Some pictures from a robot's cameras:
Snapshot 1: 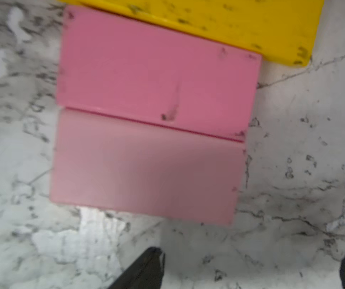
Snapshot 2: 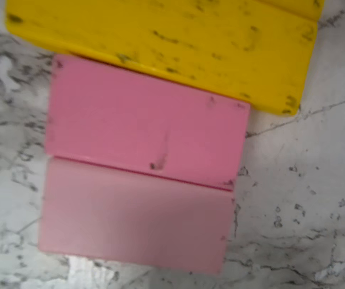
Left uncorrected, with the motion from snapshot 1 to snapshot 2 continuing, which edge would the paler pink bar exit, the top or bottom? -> Bottom
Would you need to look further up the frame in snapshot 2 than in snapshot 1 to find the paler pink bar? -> No
